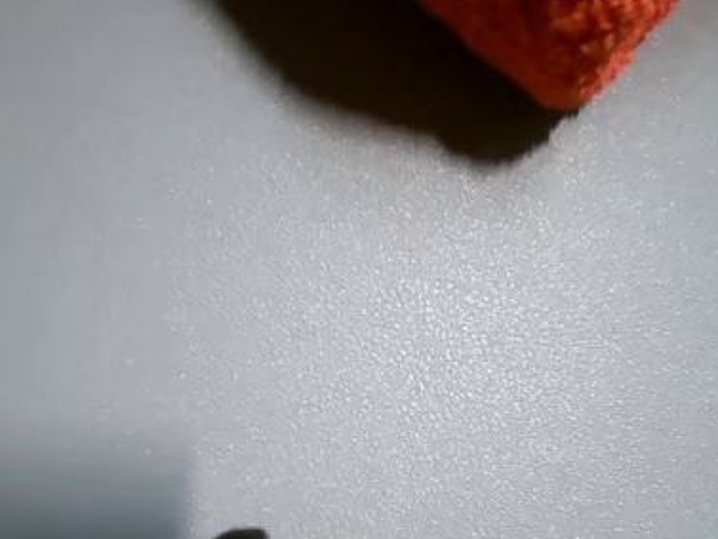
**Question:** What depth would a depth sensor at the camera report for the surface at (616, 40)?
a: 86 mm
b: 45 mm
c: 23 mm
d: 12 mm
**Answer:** a

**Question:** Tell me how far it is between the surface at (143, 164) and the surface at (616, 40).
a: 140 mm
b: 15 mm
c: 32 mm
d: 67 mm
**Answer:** d

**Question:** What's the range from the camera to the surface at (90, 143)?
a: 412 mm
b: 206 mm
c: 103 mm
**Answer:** c

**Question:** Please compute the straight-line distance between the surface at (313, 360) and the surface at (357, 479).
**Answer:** 19 mm.

